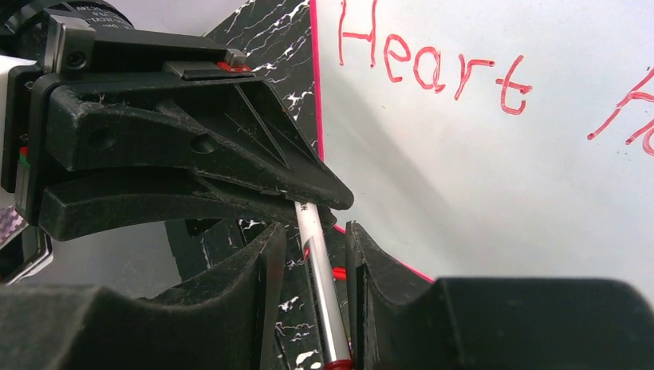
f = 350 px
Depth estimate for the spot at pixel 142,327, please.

The distance from the camera to the spot at pixel 142,327 is 44 millimeters.

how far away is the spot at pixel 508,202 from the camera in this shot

The distance between the lens and the spot at pixel 508,202 is 241 millimeters.

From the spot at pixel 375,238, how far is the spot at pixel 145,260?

The direct distance between the spot at pixel 375,238 and the spot at pixel 145,260 works out to 398 millimeters.

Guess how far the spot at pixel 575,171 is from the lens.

The z-distance from the camera to the spot at pixel 575,171 is 201 millimeters.

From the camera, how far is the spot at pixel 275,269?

In this image, the depth of the spot at pixel 275,269 is roughly 124 millimeters.

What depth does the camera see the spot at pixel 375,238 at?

From the lens, the spot at pixel 375,238 is about 365 millimeters away.

